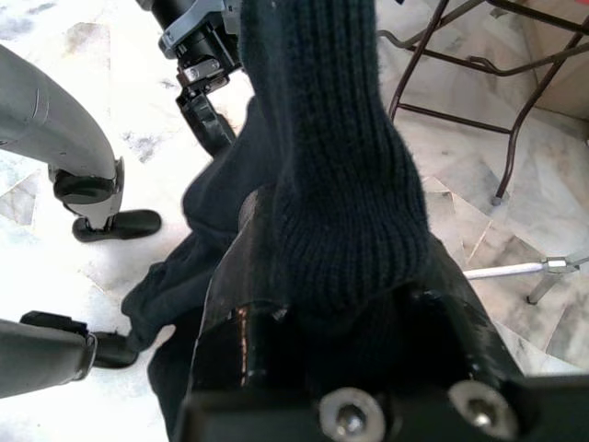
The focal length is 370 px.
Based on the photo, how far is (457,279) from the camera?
0.072 metres

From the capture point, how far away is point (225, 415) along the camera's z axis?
56 mm

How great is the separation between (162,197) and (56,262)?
27.2cm

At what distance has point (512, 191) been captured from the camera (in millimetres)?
1215

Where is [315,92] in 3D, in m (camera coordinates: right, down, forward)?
(0.004, -0.022, 0.066)

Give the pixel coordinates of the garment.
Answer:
(322, 166)

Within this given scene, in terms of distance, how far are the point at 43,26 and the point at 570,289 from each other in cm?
172.7

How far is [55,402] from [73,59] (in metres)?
0.855

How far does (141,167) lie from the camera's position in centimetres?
94.8

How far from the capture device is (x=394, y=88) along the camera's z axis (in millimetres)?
1240

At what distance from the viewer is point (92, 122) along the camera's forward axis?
42.5 cm

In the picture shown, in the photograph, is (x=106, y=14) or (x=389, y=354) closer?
(x=389, y=354)

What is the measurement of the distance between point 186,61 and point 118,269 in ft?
2.240

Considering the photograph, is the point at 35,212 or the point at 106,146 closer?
the point at 106,146

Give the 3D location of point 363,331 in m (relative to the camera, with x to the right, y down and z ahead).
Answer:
(0.012, 0.020, 0.063)

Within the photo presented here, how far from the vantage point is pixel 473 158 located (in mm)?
1217

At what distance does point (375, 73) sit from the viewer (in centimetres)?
6.7

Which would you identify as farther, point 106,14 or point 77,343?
point 106,14
